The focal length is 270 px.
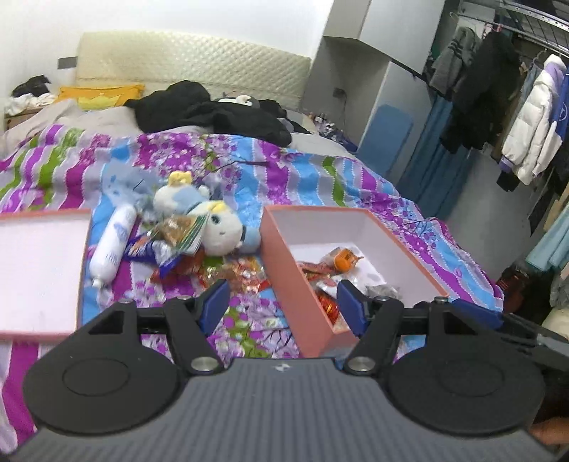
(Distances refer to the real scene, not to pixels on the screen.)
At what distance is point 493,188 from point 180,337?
2546 mm

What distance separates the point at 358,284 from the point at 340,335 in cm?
28.9

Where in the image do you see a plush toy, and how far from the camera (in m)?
(213, 220), 0.532 m

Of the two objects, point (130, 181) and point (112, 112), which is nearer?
point (130, 181)

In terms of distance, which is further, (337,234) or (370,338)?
(337,234)

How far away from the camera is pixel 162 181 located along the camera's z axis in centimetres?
66.4

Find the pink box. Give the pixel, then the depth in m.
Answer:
(284, 245), 0.492 m

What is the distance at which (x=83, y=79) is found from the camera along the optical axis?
1.285 meters

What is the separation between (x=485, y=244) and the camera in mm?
1874

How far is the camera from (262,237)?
598mm

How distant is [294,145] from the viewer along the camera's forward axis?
3.782ft

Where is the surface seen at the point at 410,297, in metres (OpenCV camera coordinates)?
(0.300, 0.178, 0.564)

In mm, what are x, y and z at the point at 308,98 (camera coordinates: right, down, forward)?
(214, -1080, 2122)

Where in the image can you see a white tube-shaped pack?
(112, 245)

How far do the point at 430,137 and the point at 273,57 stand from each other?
1651 millimetres

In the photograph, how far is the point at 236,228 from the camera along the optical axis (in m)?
0.556

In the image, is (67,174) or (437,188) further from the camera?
(437,188)

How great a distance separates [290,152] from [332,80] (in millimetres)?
1614

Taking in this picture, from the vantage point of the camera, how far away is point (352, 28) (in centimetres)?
149.7

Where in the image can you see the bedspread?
[248, 177]

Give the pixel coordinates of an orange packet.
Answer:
[343, 257]

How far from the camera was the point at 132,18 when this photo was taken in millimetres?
1239
